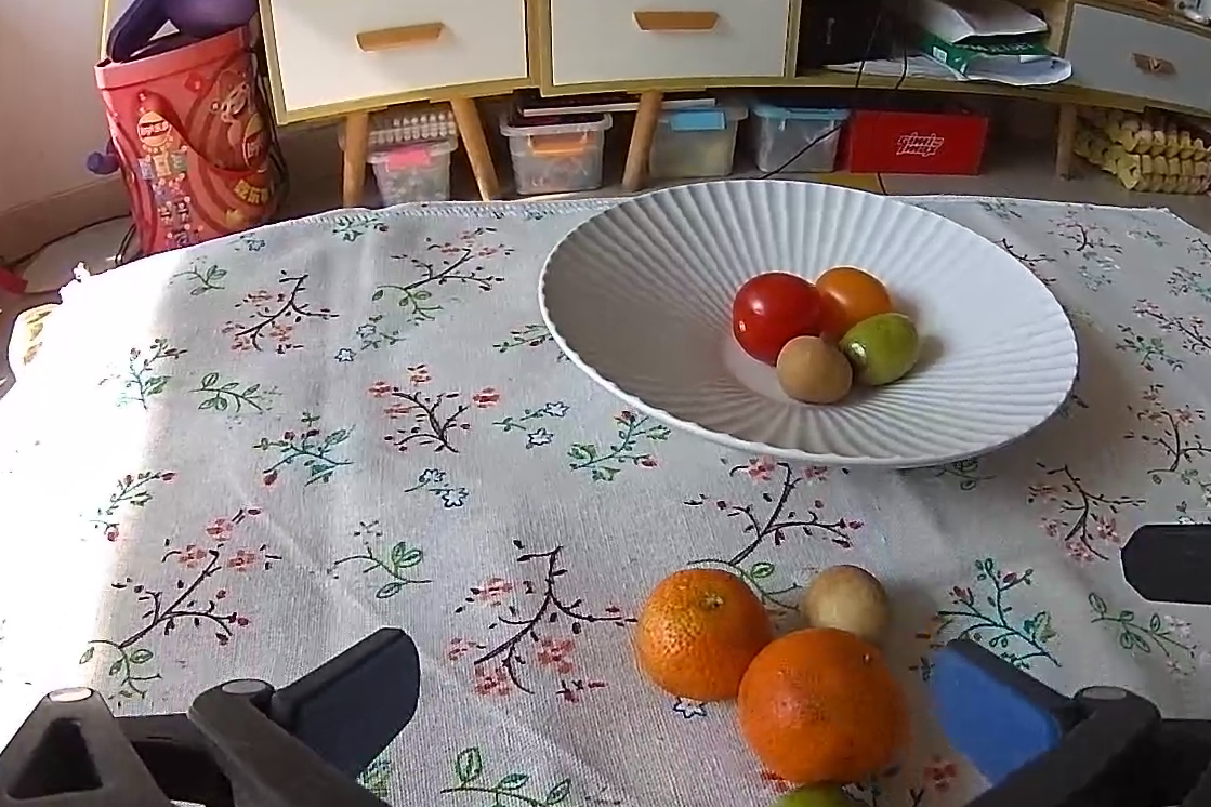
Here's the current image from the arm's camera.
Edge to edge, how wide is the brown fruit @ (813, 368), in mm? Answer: 30 mm
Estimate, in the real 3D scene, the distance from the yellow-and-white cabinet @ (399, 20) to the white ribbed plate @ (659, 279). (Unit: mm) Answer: 886 mm
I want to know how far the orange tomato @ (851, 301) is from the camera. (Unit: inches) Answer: 12.6 in
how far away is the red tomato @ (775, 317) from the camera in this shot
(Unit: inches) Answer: 12.0 in
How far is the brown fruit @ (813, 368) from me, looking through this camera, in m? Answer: 0.294 m
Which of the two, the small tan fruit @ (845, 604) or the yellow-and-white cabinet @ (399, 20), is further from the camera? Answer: The yellow-and-white cabinet
